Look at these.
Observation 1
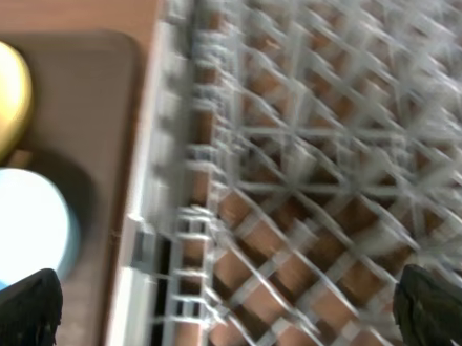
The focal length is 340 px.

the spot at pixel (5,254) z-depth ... 12.0in
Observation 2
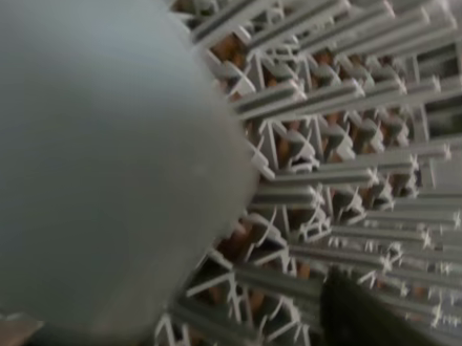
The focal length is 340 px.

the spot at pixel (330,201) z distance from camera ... 11.9in
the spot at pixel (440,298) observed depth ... 16.1in
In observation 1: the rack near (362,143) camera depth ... 12.6in
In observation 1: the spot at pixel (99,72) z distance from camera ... 14.6in
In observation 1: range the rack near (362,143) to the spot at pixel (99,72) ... 11.2in
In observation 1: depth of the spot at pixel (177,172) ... 11.4in
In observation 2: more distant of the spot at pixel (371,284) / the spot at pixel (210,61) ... The spot at pixel (371,284)
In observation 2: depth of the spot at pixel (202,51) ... 9.0in
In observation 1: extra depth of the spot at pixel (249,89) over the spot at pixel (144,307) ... 4.7in
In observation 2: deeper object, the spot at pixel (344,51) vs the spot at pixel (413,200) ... The spot at pixel (413,200)
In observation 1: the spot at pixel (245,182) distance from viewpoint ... 12.1in
